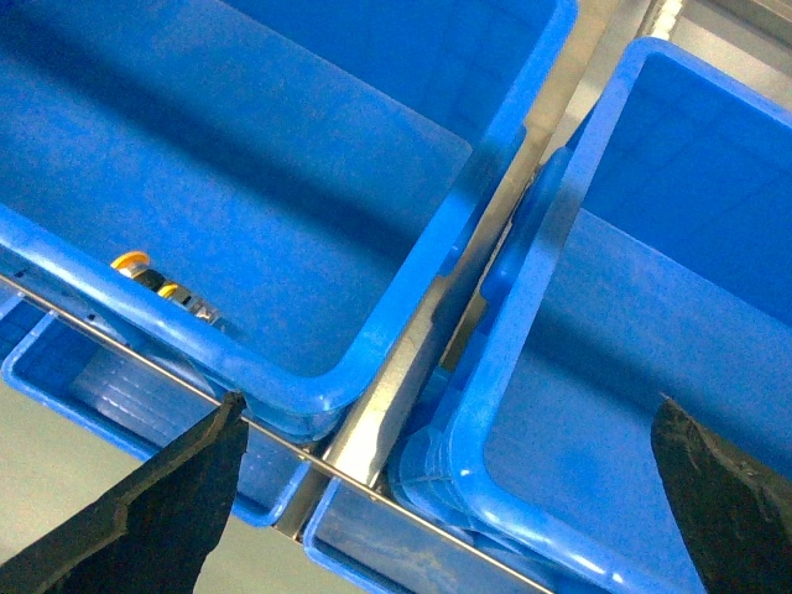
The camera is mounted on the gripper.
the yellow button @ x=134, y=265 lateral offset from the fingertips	left 20.1 centimetres
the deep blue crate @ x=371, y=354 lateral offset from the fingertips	left 2.3 centimetres
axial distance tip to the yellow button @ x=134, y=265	23.3 centimetres
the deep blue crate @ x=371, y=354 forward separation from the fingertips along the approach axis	8.6 centimetres
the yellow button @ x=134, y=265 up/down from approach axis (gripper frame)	down 7.5 centimetres
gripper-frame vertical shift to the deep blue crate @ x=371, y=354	down 4.5 centimetres
